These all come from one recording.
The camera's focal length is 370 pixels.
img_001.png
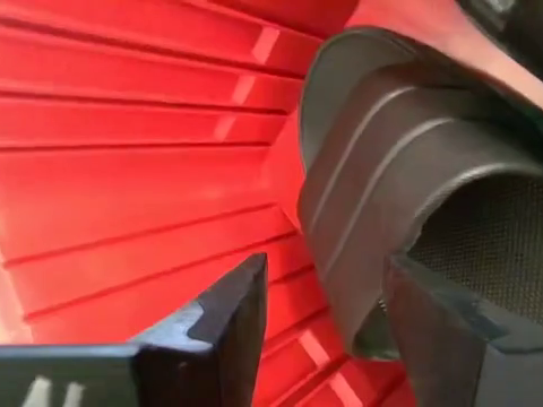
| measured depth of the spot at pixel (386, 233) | 11.7 cm |
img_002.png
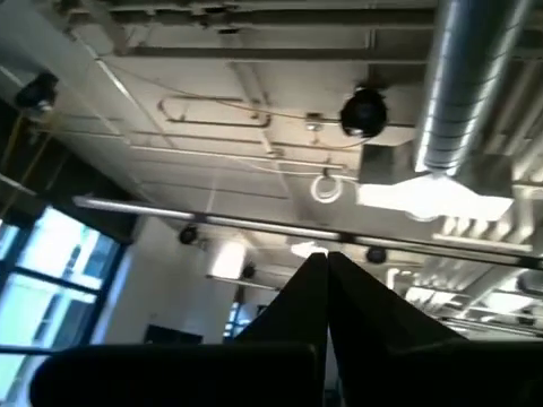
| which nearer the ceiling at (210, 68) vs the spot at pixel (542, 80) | the spot at pixel (542, 80) |
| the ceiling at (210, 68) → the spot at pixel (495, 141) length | 183.4 cm |
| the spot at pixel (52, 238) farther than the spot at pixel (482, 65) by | 272.1 cm |
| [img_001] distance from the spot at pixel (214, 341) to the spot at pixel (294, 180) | 23.5 cm |
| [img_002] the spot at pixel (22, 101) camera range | 298.8 cm |
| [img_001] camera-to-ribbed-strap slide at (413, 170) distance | 11.0 cm |
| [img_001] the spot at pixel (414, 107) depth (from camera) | 11.9 cm |
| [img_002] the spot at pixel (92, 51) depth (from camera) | 240.6 cm |
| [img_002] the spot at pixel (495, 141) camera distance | 217.4 cm |
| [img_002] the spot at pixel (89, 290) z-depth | 434.3 cm |
